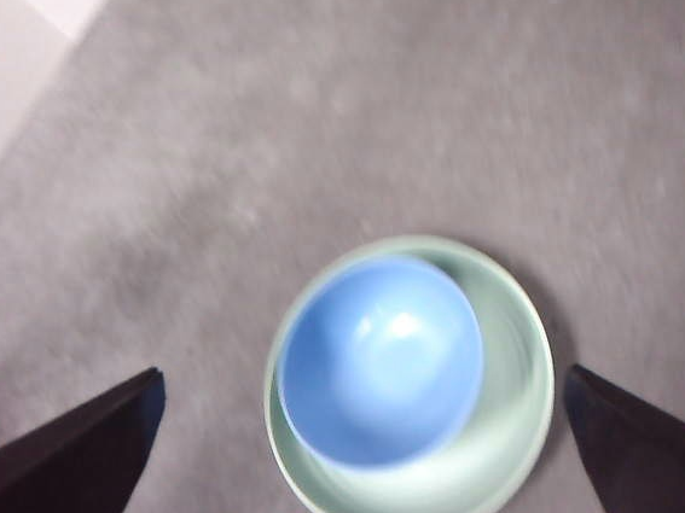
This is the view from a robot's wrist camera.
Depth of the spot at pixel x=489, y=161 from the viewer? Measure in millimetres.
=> It's about 424 mm away.
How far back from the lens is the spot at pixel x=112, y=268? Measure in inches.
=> Looks like 22.3 in.
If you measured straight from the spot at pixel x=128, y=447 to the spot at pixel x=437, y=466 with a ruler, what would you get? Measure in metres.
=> ~0.279 m
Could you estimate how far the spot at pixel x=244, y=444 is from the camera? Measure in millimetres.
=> Approximately 418 mm.
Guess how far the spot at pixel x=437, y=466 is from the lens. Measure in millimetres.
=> Depth: 349 mm.
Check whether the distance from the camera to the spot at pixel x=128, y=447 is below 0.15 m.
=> Yes
